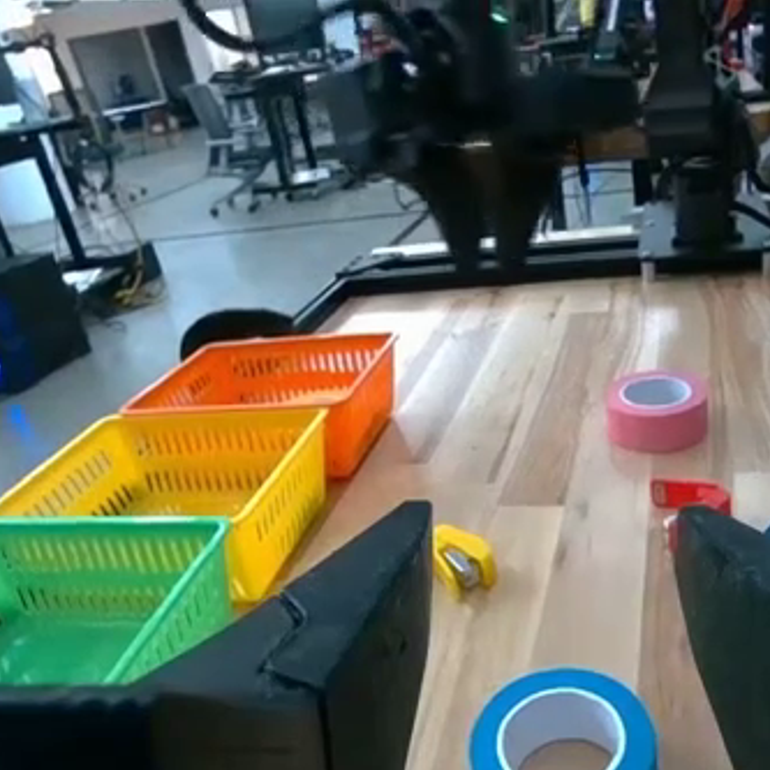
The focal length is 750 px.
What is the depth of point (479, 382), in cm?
56.5
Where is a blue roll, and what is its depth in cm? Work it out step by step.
Location: (563, 704)
Edges: (470, 749), (655, 749)
Size in pixels = 655 − 470 = 185 px
True size ≈ 6.0 cm
Distance from the camera = focal length × true size ÷ size in pixels = 750 × 6.0 ÷ 185 = 24.3 cm
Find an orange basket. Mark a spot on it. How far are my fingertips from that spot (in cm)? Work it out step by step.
Where the fingertips would meet: at (558, 551), depth ≈ 11.0 cm
Orange basket: at (306, 371), depth ≈ 54.0 cm
Ahead = object depth − fingertip depth = 54.0 − 11.0 = 43.0 cm
Right of the fingertips ≈ -14.1 cm
Down from the fingertips ≈ -5.5 cm
Distance = √(ahead² + right² + down²) = √(43.0² + (-14.1)² + (-5.5)²) = 45.6 cm
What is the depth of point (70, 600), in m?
0.37
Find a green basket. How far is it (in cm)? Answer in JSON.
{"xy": [54, 600], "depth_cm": 36.9}
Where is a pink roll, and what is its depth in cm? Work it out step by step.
Location: (655, 398)
Edges: (609, 411), (706, 411)
Size in pixels = 706 − 609 = 97 px
True size ≈ 5.6 cm
Distance from the camera = focal length × true size ÷ size in pixels = 750 × 5.6 ÷ 97 = 43.3 cm
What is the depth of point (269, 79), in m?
5.26
